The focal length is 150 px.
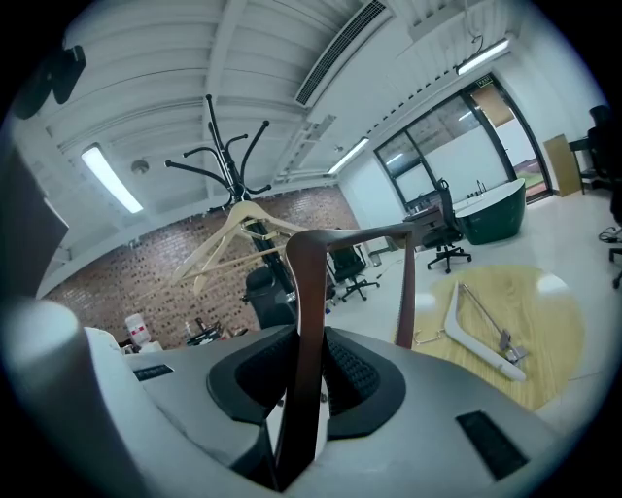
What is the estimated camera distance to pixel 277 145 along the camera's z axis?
393.6 centimetres

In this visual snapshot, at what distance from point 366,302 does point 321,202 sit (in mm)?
4728

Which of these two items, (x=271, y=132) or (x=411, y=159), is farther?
(x=411, y=159)

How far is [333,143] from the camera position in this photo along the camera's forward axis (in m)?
4.891

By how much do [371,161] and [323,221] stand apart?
352.6cm

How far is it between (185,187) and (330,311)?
18.778 ft

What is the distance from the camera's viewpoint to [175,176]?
3014 millimetres

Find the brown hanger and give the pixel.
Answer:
(302,293)

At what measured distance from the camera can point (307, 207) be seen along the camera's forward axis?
6.116 meters

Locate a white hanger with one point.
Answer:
[470,343]

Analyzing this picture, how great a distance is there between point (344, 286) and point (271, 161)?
516.1 centimetres

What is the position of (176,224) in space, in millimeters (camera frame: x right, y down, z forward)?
(-3864, -798, 3599)

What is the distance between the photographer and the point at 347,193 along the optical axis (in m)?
7.270

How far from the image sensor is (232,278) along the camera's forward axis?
414.2 centimetres

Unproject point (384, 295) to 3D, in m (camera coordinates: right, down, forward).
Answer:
(2.002, 1.128, 3.427)

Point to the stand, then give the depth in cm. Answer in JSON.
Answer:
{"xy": [224, 150], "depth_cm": 75.9}

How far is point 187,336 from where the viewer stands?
10.139 ft

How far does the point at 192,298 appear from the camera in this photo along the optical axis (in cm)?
344.2

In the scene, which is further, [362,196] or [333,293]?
[362,196]

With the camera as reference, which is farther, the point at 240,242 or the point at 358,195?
the point at 358,195
